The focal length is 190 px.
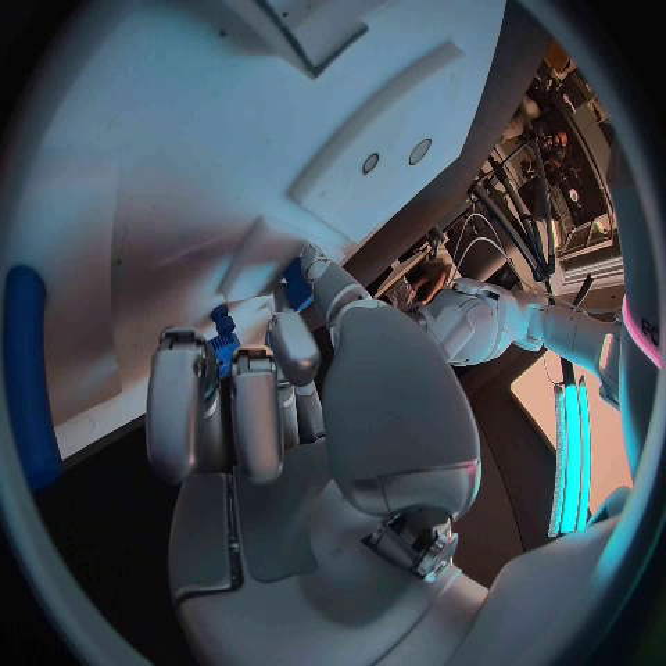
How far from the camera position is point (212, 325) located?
0.131 meters

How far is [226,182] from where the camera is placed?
0.184 ft

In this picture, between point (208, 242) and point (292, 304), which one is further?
point (292, 304)

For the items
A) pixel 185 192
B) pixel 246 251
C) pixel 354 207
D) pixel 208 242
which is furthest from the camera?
pixel 354 207

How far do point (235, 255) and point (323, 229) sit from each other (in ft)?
0.224

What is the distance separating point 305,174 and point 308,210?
1.8cm

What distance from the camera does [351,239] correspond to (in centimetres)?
16.7

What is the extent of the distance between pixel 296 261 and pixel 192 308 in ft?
0.243

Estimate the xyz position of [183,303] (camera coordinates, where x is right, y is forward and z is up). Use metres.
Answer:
(-0.083, 0.088, 0.014)

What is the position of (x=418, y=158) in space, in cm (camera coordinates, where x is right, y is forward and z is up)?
(6.8, 10.8, 10.6)

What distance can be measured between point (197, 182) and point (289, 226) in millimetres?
60

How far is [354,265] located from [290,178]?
0.220 metres

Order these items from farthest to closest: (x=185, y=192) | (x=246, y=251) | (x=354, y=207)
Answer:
(x=354, y=207)
(x=246, y=251)
(x=185, y=192)

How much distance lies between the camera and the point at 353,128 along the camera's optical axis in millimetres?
66

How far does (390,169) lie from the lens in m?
0.104

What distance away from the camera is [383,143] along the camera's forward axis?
7.8cm

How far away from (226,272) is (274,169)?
56mm

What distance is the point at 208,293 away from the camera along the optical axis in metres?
0.100

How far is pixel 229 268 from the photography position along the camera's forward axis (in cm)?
9.8

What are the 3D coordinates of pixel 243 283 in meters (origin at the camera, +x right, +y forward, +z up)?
(-0.053, 0.108, 0.025)

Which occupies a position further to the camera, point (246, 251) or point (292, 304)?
point (292, 304)

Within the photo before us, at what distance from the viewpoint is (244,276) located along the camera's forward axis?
103 millimetres
